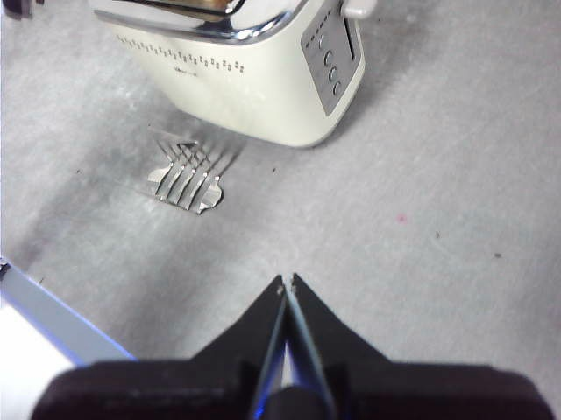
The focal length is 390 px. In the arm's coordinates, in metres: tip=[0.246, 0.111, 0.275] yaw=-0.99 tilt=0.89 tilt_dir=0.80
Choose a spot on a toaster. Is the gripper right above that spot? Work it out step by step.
Toaster: at (269, 70)
Going straight down, the gripper lands at: (363, 381)
Error right in the image ≈ -0.046 m
Error up in the image ≈ 0.230 m
Image right, in the arm's axes = (cos(yaw), sin(yaw)) = (cos(-0.99), sin(-0.99)) = (0.549, -0.836)
Image up, in the arm's axes = (-sin(yaw), cos(yaw)) = (0.836, 0.549)
Move = error right × image right + error up × image up = -0.046 × (0.549, -0.836) + 0.230 × (0.836, 0.549) = (0.167, 0.165) m
Goal = tip + move = (0.246, 0.111) + (0.167, 0.165) = (0.413, 0.276) m
Length of the move = √(0.167² + 0.165²) = 0.235 m
Lined up (within 0.02 m)? 0.235 ≥ 0.02, so no
